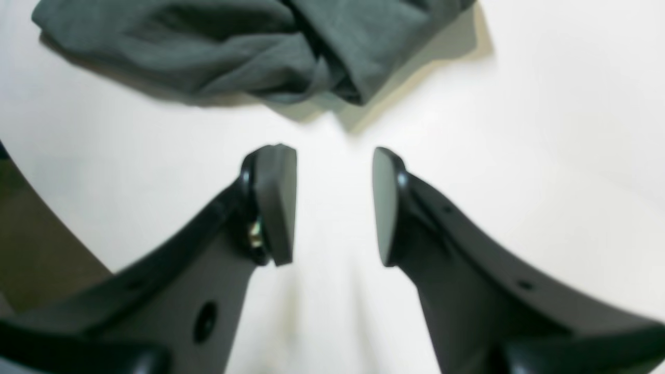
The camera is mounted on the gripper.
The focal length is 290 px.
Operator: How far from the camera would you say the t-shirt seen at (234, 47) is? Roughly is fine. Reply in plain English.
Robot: The depth is 7 inches.
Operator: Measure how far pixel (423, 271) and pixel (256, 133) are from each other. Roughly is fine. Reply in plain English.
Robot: Estimated: 6 inches.
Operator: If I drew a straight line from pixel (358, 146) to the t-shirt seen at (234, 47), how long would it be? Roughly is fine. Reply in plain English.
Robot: Roughly 4 inches.
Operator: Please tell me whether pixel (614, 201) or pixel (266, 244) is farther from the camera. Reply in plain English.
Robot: Pixel (614, 201) is deeper.
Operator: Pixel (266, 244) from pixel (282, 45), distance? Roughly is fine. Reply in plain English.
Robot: 5 inches
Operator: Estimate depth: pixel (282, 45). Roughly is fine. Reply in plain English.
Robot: Its depth is about 7 inches.
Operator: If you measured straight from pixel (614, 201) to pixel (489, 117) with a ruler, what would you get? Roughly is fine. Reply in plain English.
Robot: I'd say 4 inches.
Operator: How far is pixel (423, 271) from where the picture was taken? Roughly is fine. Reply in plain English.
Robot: About 3 inches.
